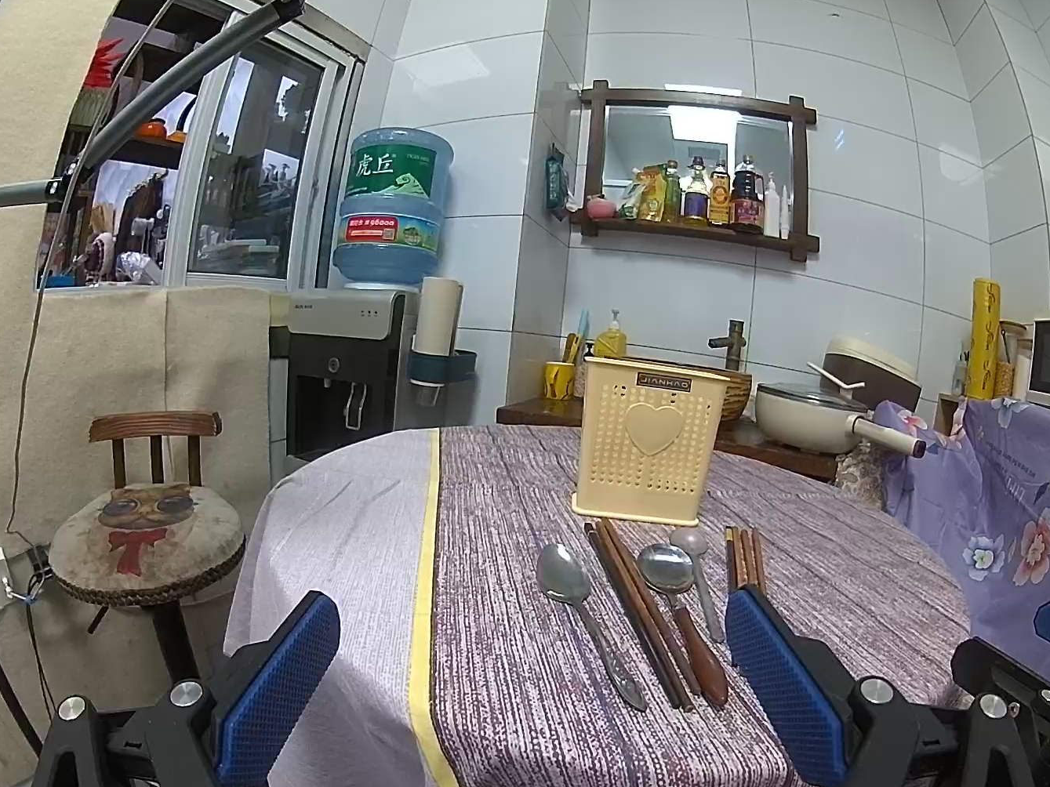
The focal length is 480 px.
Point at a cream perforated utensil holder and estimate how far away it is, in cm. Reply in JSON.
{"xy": [650, 418], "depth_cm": 44.6}
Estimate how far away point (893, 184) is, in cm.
102.2
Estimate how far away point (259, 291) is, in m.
0.941
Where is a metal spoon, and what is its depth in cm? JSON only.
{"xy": [663, 563], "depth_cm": 33.9}
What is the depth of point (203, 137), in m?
0.666
